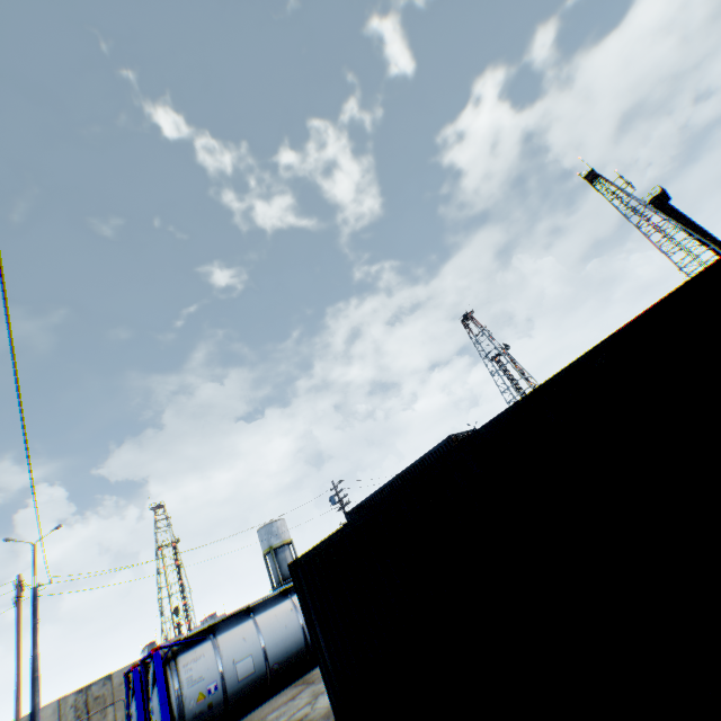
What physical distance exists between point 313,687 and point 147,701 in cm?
672

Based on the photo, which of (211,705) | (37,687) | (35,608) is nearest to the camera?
(211,705)

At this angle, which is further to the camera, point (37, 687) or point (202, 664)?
point (37, 687)

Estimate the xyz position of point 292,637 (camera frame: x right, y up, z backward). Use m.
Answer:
(-2.60, -10.54, -13.74)

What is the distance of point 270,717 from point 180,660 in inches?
150

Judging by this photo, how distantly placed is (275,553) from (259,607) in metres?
38.9

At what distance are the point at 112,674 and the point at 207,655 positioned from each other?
55.4ft

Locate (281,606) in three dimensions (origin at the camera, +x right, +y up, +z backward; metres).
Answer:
(-3.16, -9.78, -14.33)

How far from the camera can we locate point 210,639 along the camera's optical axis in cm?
1266

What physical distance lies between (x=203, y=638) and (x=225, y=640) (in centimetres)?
77

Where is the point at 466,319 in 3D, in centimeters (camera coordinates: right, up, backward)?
(2298, 888, -7781)

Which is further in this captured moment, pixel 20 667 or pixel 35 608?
pixel 20 667

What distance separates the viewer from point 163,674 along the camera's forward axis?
11516 millimetres

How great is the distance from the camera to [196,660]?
12000mm

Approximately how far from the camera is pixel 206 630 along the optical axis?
13.0 meters

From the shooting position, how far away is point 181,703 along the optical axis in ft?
36.7

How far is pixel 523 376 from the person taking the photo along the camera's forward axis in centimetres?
6725

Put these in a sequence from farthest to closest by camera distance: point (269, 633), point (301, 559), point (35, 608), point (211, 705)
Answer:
1. point (35, 608)
2. point (269, 633)
3. point (211, 705)
4. point (301, 559)

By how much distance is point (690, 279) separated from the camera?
2.99 m

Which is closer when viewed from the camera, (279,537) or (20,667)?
(20,667)

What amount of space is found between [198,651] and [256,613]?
7.25 feet

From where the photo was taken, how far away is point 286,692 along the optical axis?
12.1m

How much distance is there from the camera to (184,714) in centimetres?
1109
